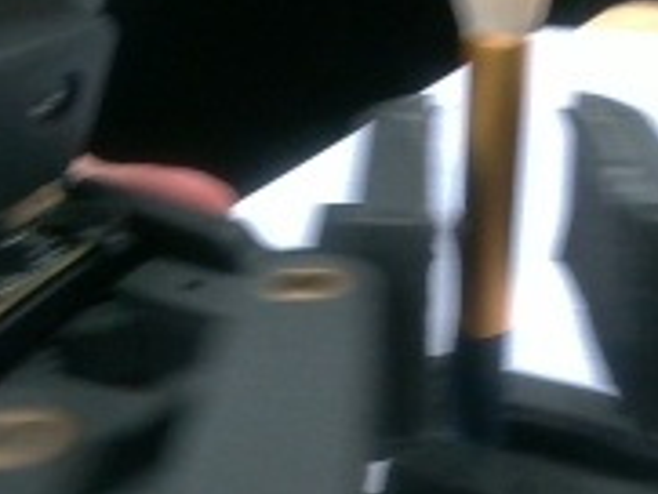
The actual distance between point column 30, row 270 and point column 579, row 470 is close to 0.086m.
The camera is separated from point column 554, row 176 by 0.405m.
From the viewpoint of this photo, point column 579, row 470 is 0.097m away.
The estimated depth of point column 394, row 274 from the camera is 0.080m.
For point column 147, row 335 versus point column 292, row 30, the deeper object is point column 292, row 30.
